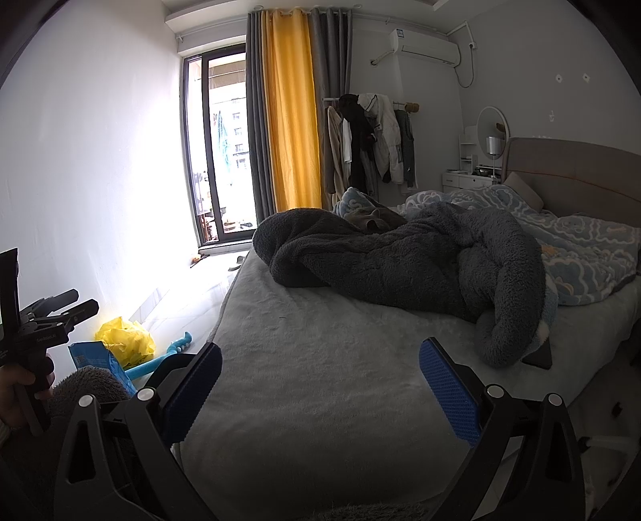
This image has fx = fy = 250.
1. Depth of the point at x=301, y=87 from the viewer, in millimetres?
approximately 1764 mm
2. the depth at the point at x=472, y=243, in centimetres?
approximately 44 cm
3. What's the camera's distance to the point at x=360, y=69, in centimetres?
approximately 187 cm
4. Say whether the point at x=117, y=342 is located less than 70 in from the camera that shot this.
yes
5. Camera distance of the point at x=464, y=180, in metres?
approximately 1.99 m
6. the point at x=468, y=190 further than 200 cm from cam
no
